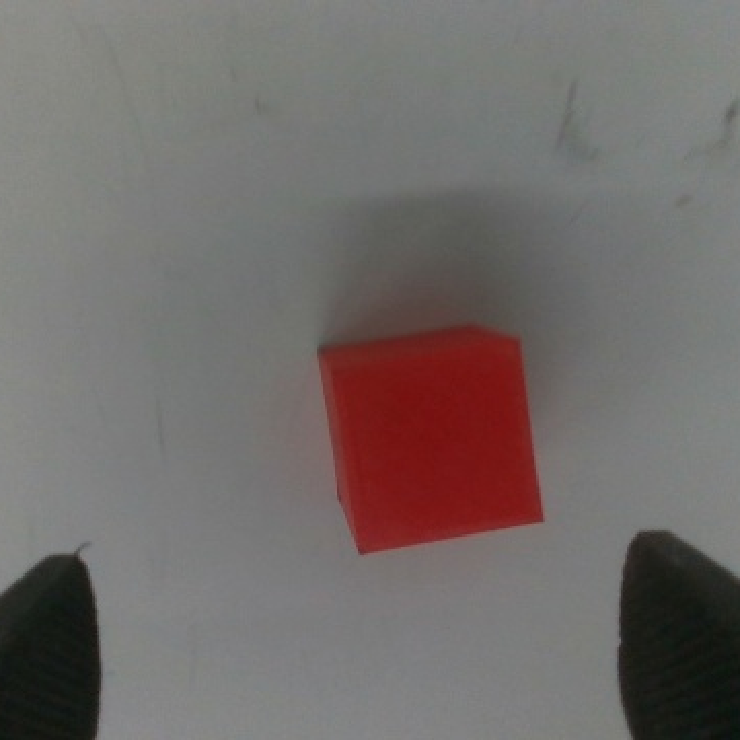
1. How far apart sideways are the gripper tips and the red cube, and in what direction? Answer in a sentence.
The TCP must translate sideways to align with the red cube, by 19 millimeters to the right.
2. What forward distance along the approach axis separates the fingertips from the red cube? Answer in a sentence.
Counting only the direction the gripper points, the red cube is ahead of the jaw tips by 109 millimeters.
